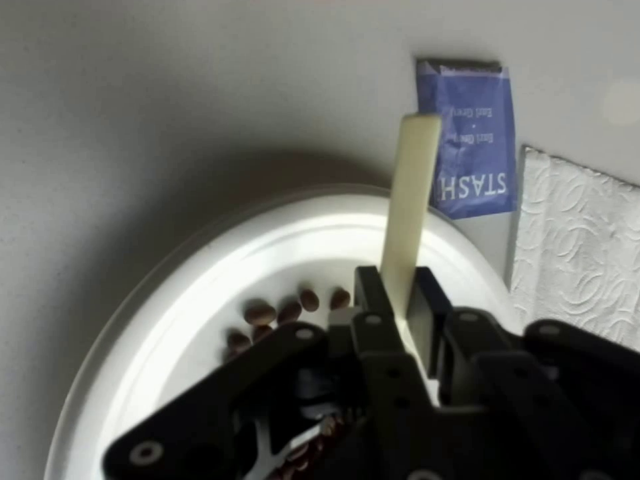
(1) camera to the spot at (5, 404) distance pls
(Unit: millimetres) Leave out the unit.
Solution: 156
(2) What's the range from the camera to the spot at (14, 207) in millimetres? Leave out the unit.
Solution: 157
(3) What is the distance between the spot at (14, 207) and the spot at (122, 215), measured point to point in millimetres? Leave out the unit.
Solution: 33
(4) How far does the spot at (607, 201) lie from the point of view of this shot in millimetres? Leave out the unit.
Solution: 314
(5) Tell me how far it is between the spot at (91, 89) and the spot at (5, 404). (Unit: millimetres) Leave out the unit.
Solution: 109
